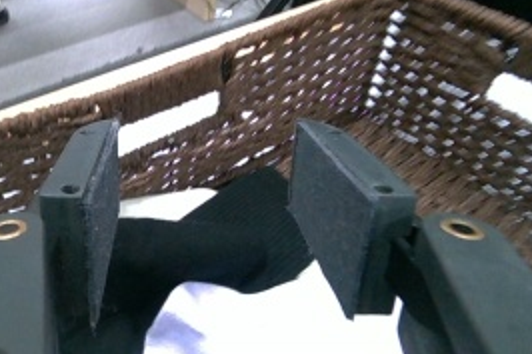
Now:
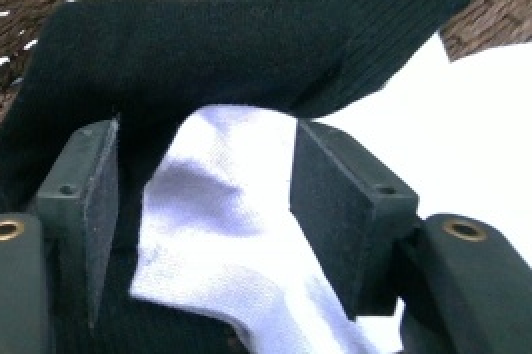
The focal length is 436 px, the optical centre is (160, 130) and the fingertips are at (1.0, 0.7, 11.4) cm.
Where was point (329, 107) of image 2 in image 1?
[261, 287]
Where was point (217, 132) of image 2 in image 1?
[193, 298]
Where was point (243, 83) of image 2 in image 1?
[207, 269]
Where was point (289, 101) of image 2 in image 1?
[235, 283]
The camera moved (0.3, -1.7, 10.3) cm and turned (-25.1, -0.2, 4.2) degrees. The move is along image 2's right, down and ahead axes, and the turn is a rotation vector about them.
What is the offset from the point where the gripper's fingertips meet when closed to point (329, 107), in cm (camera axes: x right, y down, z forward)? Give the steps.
Same point in image 1: (261, 287)
Lens distortion: small
Without the rotation = (261, 287) rotated by (25.1, 0.2, -4.2) degrees = (261, 82)
Shift in x = 261 − 329 = -68 px
Pixels from centre = 261 − 160 = 101 px
Depth = (focal length × move right − pixels from centre × move ahead) ÷ shift = (436 × 0.3 − 101 × 10.3) ÷ (-68) = (130.8 − 1040.3) ÷ (-68) = -909.5 ÷ (-68) = 13.4 cm
Right of the camera = (x − centre x) × depth ÷ focal length = (329 − 160) × 13.4 ÷ 436 = 5.2 cm
Down from the camera = (y − centre y) × depth ÷ focal length = (107 − 130) × 13.4 ÷ 436 = -0.7 cm
Offset = (right, down, depth) − fingertips = (5.2, -0.7, 13.4) − (1.0, 0.7, 11.4) = (4.2, -1.4, 2.0) cm
Would the fingertips close on that exact spot? no
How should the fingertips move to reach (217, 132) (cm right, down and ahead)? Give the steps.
Same point in image 1: (193, 298)
Lens distortion: small, but the point shifts too little to triangulate reliably
Estimated depth ≈ 12.6 cm
Right of the camera = (x − centre x) × depth ÷ focal length = (217 − 160) × 12.6 ÷ 436 = 1.6 cm
Down from the camera = (y − centre y) × depth ÷ focal length = (132 − 130) × 12.6 ÷ 436 = 0.1 cm
Offset = (right, down, depth) − fingertips = (1.6, 0.1, 12.6) − (1.0, 0.7, 11.4) = (0.6, -0.6, 1.2) cm
Would the fingertips close on that exact spot? maybe
